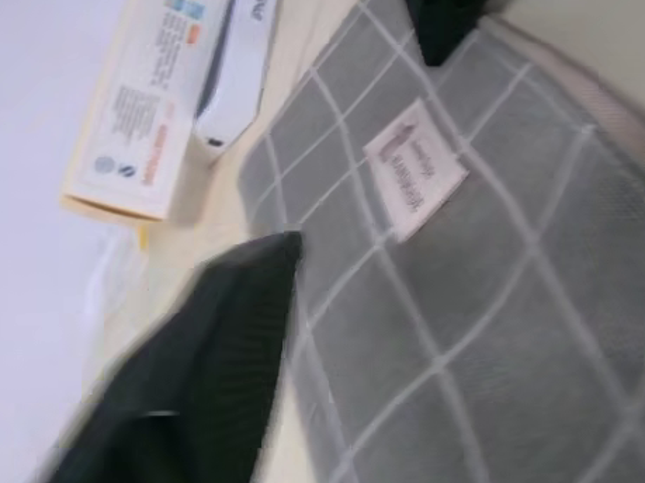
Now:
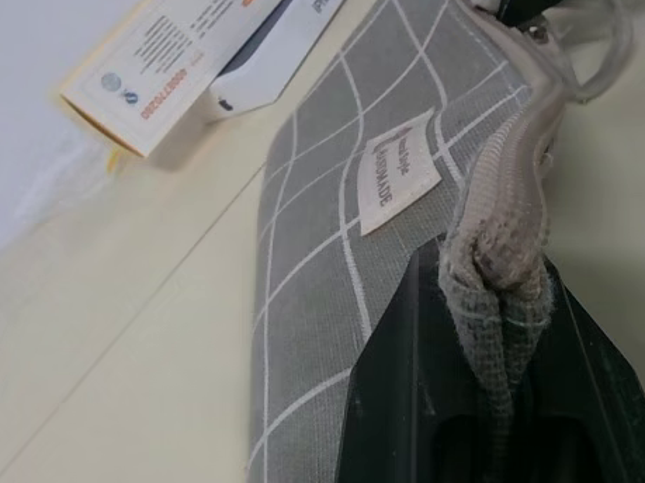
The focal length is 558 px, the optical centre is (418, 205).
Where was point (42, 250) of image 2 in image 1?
[119, 343]
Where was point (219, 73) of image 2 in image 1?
[196, 115]
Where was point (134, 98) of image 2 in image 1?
[131, 171]
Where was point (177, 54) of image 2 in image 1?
[151, 114]
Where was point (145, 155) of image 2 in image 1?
[163, 217]
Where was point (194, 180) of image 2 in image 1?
[216, 221]
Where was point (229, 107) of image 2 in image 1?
[219, 142]
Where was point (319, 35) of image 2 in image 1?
[271, 41]
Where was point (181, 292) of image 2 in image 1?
hidden
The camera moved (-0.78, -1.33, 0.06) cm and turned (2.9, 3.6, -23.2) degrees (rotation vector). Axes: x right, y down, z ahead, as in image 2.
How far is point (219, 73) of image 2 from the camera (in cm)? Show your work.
Match in image 1: (196, 115)
Lens distortion: small
With the camera's turn undone = (196, 115) rotated by (-2.9, -3.6, 23.2) degrees = (207, 53)
Shift in y = 53 - 73 = -20 px
Pixels from centre = 53 - 205 = -152 px
Depth = (focal length * move down - pixels from centre * move ahead) / shift = (558 * (-1.33) - (-152) * 0.06) / (-20) = (-742.14 - (-9.12)) / (-20) = -733.02 / (-20) = 36.7 cm
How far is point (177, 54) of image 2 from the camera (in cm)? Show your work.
Match in image 1: (151, 114)
Lens distortion: small
With the camera's turn undone = (151, 114) rotated by (-2.9, -3.6, 23.2) degrees = (165, 33)
Shift in y = 33 - 54 = -21 px
Pixels from centre = 33 - 205 = -172 px
Depth = (focal length * move down - pixels from centre * move ahead) / shift = (558 * (-1.33) - (-172) * 0.06) / (-21) = (-742.14 - (-10.32)) / (-21) = -731.82 / (-21) = 34.8 cm
